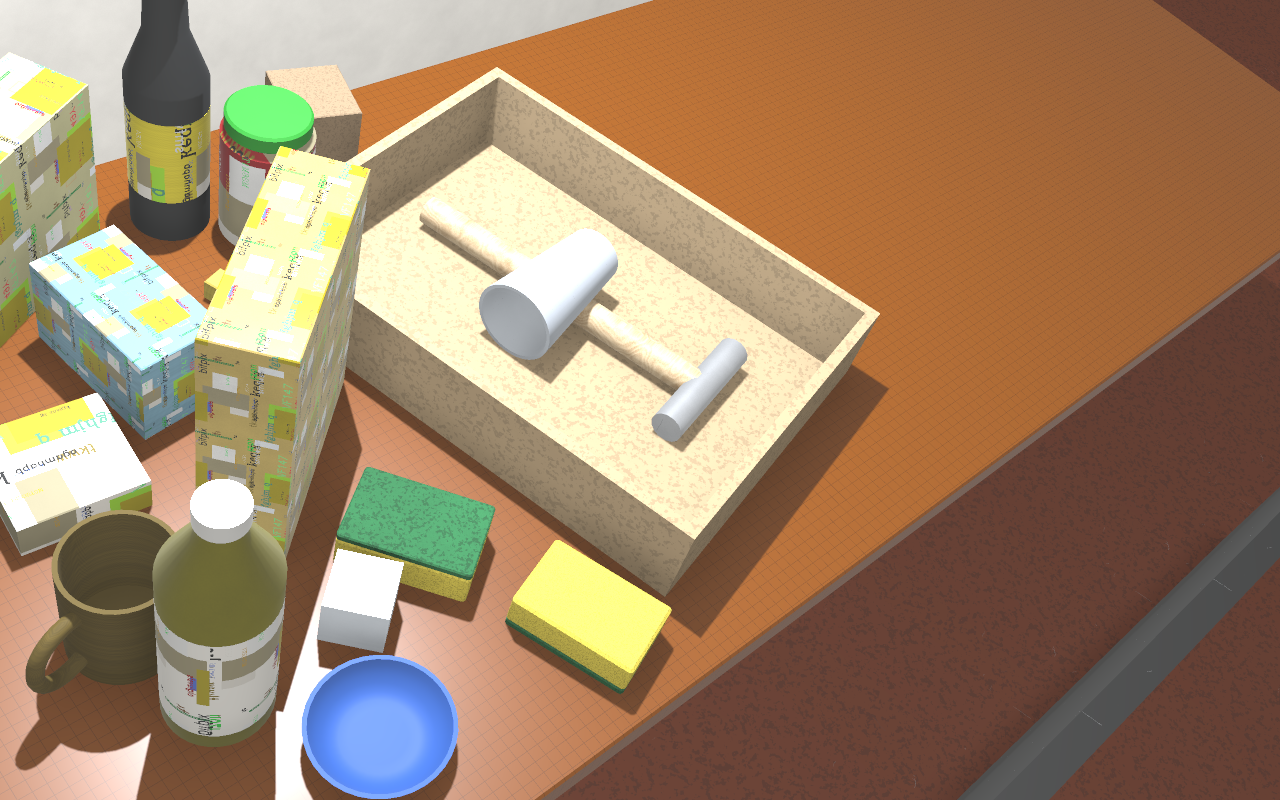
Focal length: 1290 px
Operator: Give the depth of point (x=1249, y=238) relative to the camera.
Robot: approx. 140.5 centimetres
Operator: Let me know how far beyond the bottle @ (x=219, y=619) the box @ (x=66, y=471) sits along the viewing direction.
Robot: approx. 16.6 centimetres
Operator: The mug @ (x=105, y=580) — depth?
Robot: approx. 80.5 centimetres
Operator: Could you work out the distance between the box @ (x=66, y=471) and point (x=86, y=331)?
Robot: approx. 9.8 centimetres
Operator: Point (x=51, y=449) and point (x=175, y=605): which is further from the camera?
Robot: point (x=51, y=449)
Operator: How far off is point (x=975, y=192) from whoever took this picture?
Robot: approx. 133.0 centimetres
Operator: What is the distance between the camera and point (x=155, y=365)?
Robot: approx. 84.6 centimetres
